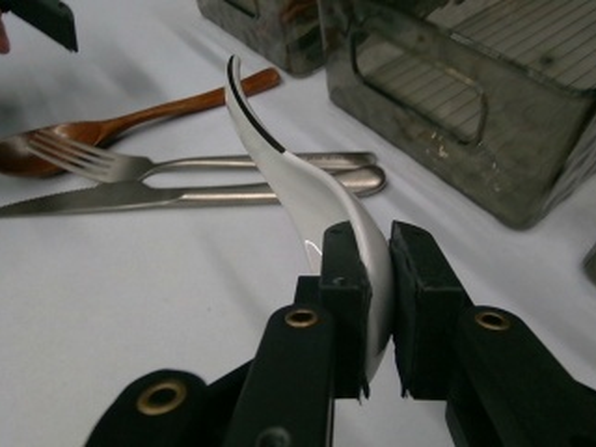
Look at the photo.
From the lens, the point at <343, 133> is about 0.239 meters away.
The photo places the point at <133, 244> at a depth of 0.213 meters.
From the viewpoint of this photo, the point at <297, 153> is 0.230 meters away.
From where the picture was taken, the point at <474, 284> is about 0.168 meters away.
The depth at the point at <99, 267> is 0.208 meters.
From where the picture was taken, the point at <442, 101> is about 0.173 meters away.
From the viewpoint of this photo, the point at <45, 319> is 0.195 meters away.
